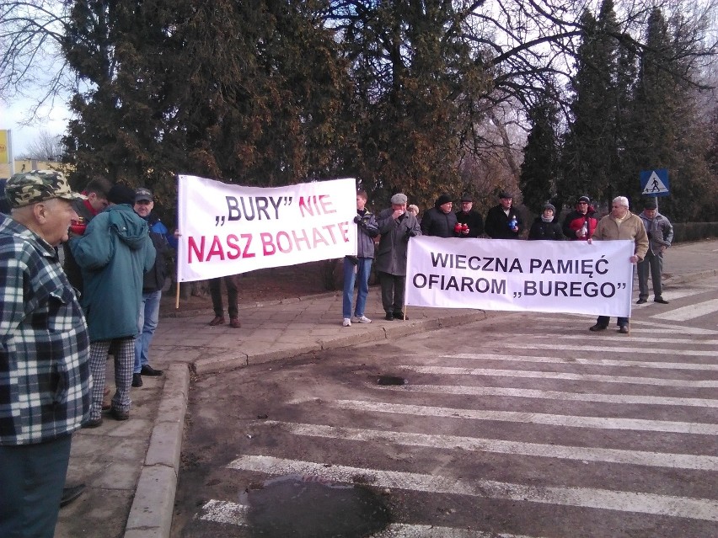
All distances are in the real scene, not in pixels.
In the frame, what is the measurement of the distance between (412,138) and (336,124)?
151 centimetres

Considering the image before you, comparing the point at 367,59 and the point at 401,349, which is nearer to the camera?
the point at 401,349

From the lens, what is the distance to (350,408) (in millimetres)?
5785

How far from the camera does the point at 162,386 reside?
20.2 feet

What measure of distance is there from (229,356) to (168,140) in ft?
15.0

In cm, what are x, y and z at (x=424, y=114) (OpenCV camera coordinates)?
(128, -304, 1241)

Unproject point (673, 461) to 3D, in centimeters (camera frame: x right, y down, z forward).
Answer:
(225, 138, 452)

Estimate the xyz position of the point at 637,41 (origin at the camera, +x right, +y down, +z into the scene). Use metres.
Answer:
(6.72, -5.49, 15.28)

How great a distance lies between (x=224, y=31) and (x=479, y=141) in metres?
9.28

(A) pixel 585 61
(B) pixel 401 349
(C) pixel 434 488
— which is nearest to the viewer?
(C) pixel 434 488

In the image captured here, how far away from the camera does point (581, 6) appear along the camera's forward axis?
48.3 ft

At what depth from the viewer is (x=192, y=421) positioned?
18.2 feet

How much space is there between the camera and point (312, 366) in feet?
24.2

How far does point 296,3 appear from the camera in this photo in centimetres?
1125

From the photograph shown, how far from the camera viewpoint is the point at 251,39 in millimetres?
10609

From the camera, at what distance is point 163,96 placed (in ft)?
33.9

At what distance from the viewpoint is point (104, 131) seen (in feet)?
31.9

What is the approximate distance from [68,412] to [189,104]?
860cm

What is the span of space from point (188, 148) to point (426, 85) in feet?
15.6

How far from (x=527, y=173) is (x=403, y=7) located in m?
7.29

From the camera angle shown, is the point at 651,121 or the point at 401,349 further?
the point at 651,121

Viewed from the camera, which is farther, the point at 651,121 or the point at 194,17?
the point at 651,121

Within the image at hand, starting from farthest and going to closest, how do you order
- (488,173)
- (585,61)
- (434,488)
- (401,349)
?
(488,173) > (585,61) > (401,349) > (434,488)
